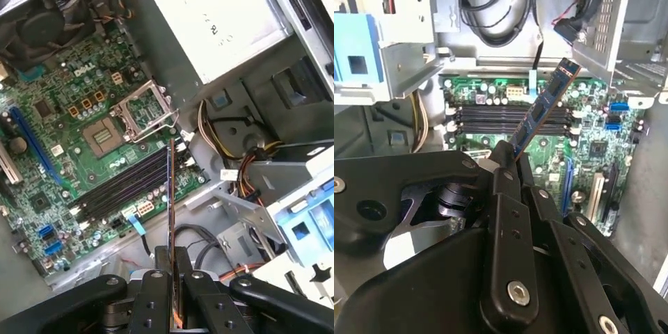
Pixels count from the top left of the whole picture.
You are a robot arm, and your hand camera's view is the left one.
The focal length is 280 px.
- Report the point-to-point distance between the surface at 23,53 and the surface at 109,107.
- 11.4 cm
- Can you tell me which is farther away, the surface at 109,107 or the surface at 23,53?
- The surface at 109,107
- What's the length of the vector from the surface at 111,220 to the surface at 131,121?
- 12.6 cm
